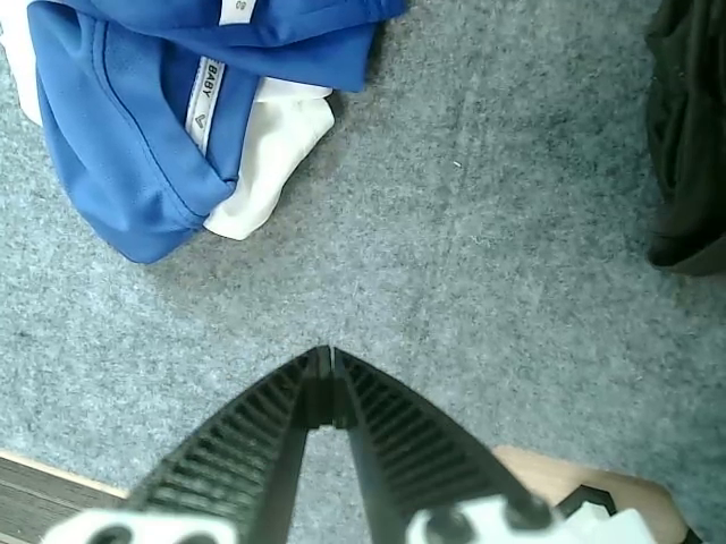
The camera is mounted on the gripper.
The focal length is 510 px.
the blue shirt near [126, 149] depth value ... 21.6 cm.
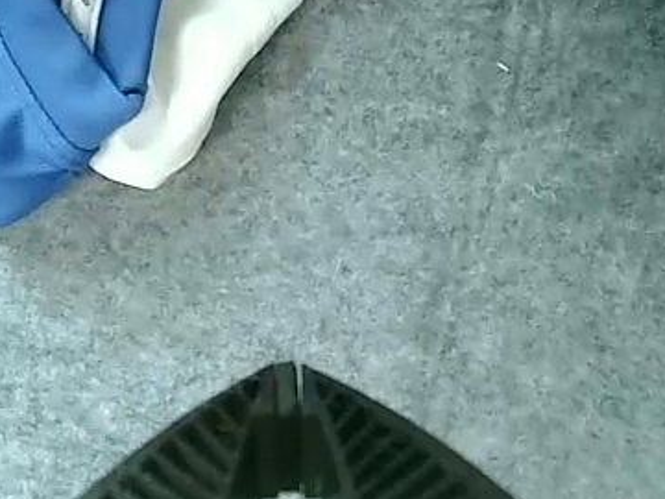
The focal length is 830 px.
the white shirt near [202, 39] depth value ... 22.8 cm.
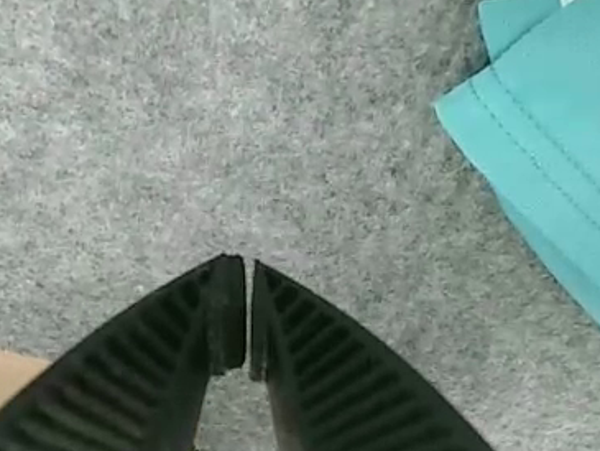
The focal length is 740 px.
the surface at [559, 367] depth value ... 24.7 cm.
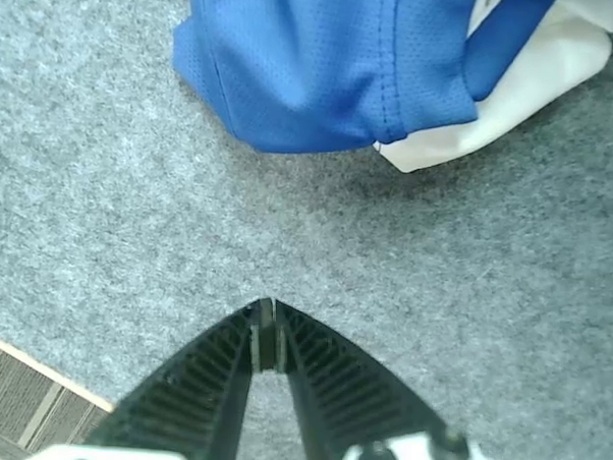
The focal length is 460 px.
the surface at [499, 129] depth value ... 14.5 cm.
